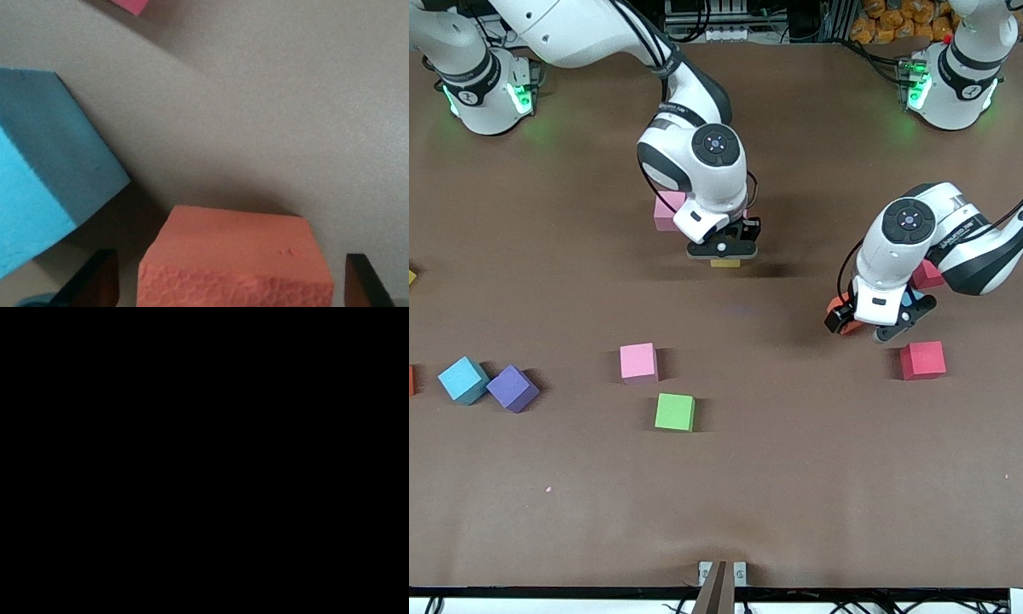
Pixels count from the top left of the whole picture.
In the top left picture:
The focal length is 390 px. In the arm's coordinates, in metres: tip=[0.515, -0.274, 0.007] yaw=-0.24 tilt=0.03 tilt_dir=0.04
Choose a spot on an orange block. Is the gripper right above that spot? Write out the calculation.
Orange block: pixel (233, 287)
Spot straight below the gripper: (232, 272)
Gap right in the image ~ 0.003 m
Gap up in the image ~ 0.017 m (measured parallel to the ground, though from here the point appears below the landing spot)
Image right, in the arm's axes = (cos(yaw), sin(yaw)) = (cos(-0.24), sin(-0.24)) = (0.971, -0.238)
Image up, in the arm's axes = (-sin(yaw), cos(yaw)) = (0.238, 0.971)
Move = gap right * image right + gap up * image up = 0.003 * (0.971, -0.238) + 0.017 * (0.238, 0.971) = (0.007, 0.016) m
New position = tip + move = (0.515, -0.274) + (0.007, 0.016) = (0.522, -0.258) m
Length of the move = sqrt(0.007**2 + 0.016**2) = 0.017 m
Lined up (within 0.02 m)? 0.017 < 0.02, so yes
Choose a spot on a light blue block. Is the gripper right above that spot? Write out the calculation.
Light blue block: pixel (5, 182)
Spot straight below the gripper: (232, 272)
Gap right in the image ~ -0.065 m
Gap up in the image ~ 0.050 m
Image right, in the arm's axes = (cos(yaw), sin(yaw)) = (cos(-0.24), sin(-0.24)) = (0.971, -0.238)
Image up, in the arm's axes = (-sin(yaw), cos(yaw)) = (0.238, 0.971)
Move = gap right * image right + gap up * image up = -0.065 * (0.971, -0.238) + 0.050 * (0.238, 0.971) = (-0.051, 0.064) m
New position = tip + move = (0.515, -0.274) + (-0.051, 0.064) = (0.464, -0.210) m
Length of the move = sqrt((-0.051)**2 + 0.064**2) = 0.082 m
Lined up (within 0.02 m)? 0.082 >= 0.02, so no
